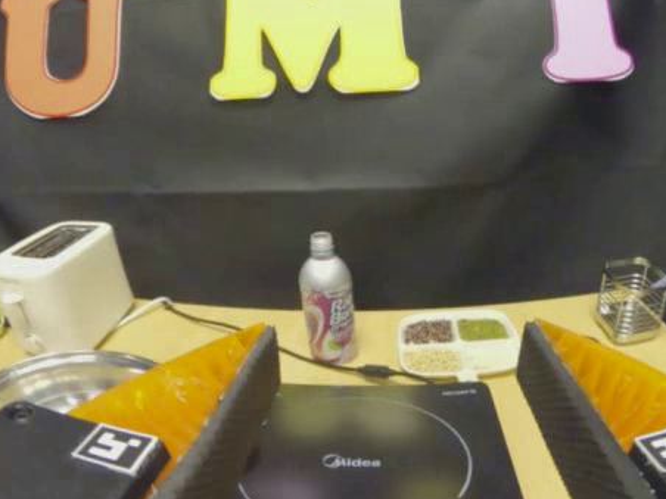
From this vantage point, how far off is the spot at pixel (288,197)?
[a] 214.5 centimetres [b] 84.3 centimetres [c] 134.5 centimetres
b
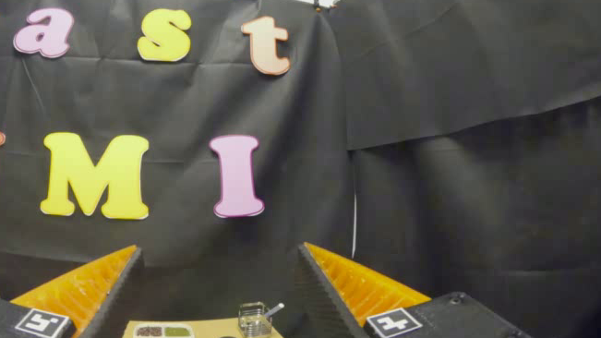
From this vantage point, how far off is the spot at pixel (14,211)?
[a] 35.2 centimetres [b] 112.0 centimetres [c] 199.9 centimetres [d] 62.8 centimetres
d
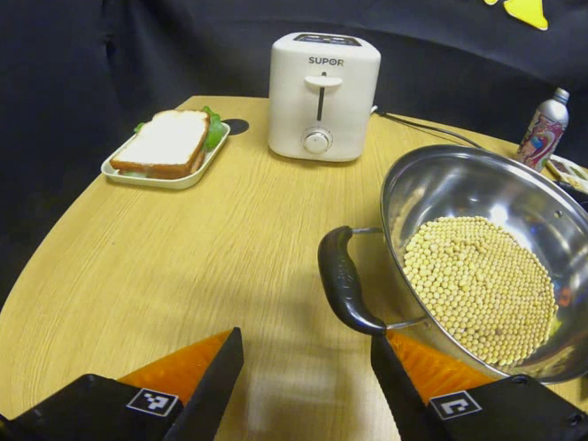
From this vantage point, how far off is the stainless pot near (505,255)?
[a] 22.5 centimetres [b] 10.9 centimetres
a
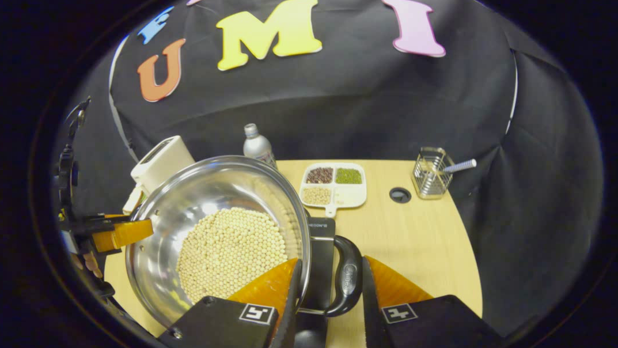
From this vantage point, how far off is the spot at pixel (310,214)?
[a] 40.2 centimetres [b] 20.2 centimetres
a
